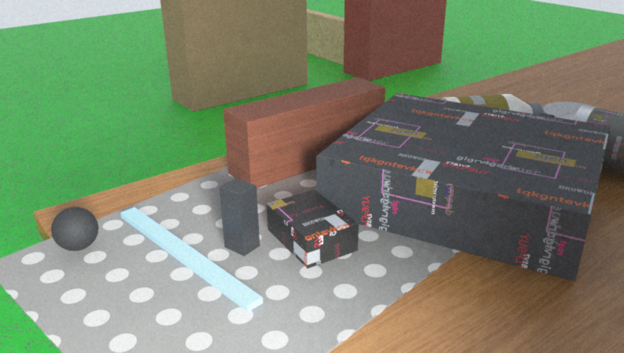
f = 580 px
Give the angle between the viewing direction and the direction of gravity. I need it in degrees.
About 63°.
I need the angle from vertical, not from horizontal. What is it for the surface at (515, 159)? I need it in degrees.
About 90°.
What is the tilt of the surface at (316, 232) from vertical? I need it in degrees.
About 89°.
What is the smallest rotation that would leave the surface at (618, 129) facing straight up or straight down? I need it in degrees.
About 45°.
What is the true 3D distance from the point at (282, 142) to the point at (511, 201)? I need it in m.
About 0.256m.
